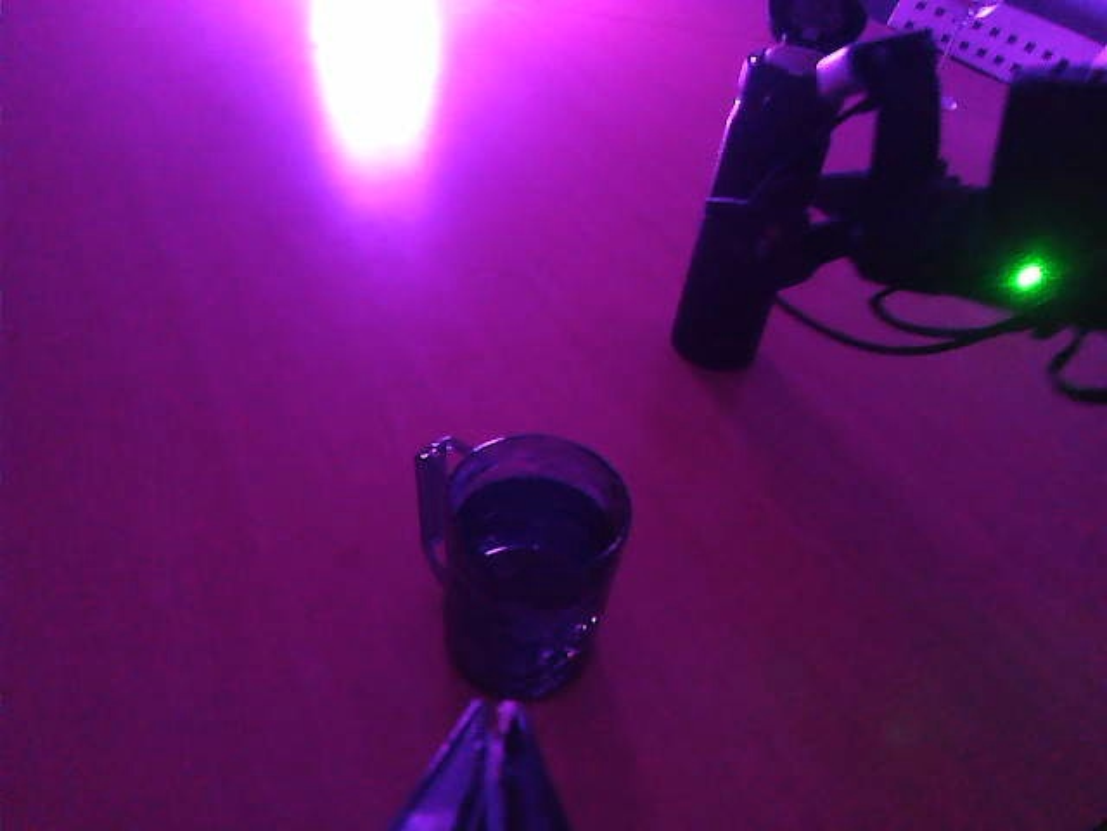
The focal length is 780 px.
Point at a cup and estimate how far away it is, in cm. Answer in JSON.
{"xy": [524, 515], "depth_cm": 34.6}
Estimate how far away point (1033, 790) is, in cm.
36.0
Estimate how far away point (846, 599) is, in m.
0.428
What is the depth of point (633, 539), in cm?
43.9
